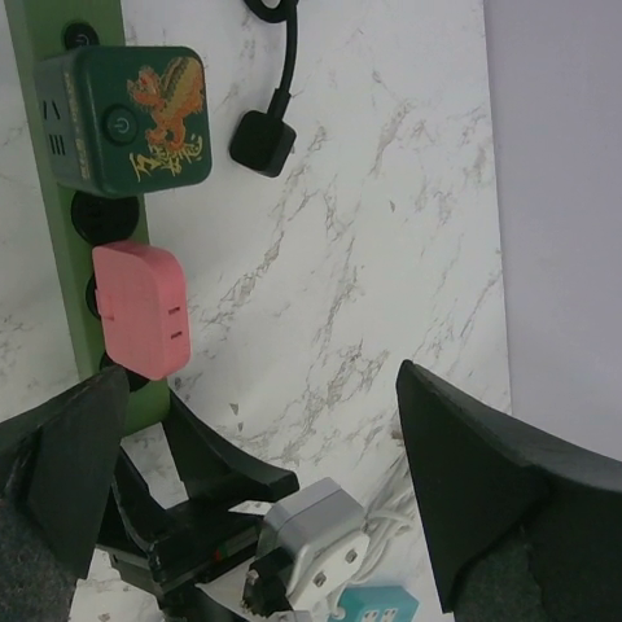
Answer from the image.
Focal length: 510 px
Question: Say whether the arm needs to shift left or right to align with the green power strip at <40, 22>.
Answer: Left

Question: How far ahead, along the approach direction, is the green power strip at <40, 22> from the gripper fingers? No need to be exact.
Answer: About 14 centimeters

